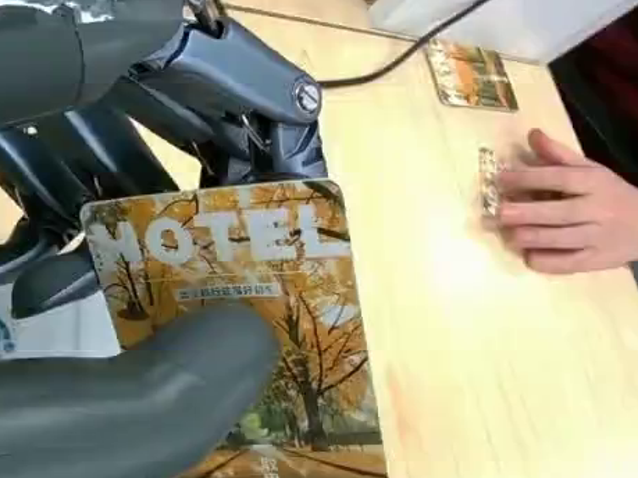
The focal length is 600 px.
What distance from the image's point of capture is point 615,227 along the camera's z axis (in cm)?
45.6

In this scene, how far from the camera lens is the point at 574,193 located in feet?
1.47

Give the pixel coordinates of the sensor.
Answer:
[20,331]

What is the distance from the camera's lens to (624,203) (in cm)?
46.2

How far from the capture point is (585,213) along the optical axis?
442mm

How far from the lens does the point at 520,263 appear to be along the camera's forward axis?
1.535 feet

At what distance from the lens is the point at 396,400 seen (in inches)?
13.68
